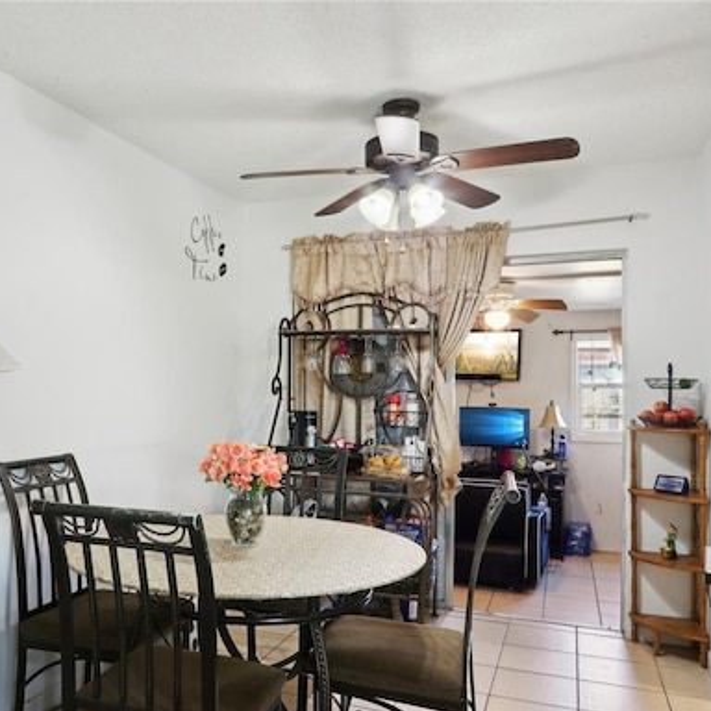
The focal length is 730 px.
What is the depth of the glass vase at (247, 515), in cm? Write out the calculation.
Edges: (246, 491), (246, 546)
Physical size: about 18.1 cm
Size in the image = 546 - 491 = 55 px
Distance from the camera = focal length * physical size / size in the image = 730 * 18.1 / 55 = 240.2 cm
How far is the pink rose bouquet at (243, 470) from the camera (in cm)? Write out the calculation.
Edges: (199, 467), (287, 467)
Physical size: about 27.9 cm
Size in the image = 287 - 199 = 88 px
Distance from the camera = focal length * physical size / size in the image = 730 * 27.9 / 88 = 231.4 cm
